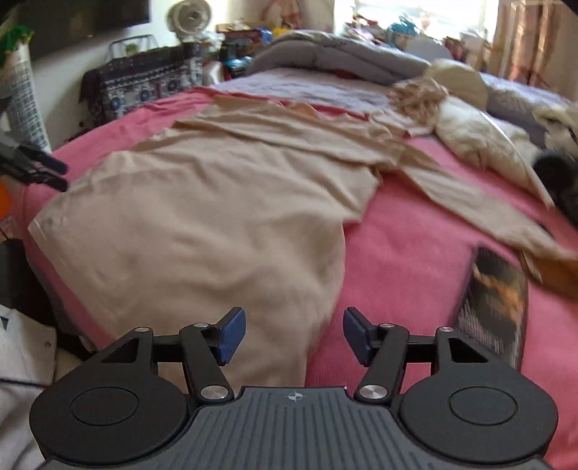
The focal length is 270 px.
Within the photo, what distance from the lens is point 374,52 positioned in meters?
0.808

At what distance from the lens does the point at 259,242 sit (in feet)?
0.724

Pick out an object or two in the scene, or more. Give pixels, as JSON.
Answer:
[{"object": "fan", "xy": [189, 16]}]

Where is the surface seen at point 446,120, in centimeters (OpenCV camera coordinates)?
(35.5, -30.4, 50.9)

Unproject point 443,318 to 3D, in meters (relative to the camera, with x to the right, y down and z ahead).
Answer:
(0.114, 0.053, 0.181)

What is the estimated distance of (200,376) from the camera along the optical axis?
6.1 cm

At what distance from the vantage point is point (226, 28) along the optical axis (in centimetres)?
159.1

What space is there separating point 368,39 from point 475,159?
239.8 cm

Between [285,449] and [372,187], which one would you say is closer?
[285,449]

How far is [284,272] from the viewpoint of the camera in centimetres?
19.7

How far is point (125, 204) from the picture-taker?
25.2cm

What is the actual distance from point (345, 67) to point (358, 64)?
0.185 feet

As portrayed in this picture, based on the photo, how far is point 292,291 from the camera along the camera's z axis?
0.184 metres

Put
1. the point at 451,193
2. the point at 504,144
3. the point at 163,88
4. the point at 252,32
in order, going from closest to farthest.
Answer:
the point at 451,193 → the point at 504,144 → the point at 163,88 → the point at 252,32

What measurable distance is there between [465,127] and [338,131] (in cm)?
32.3

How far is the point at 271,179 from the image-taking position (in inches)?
11.58

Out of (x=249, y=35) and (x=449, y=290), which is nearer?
(x=449, y=290)

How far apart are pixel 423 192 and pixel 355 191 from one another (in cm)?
10.0
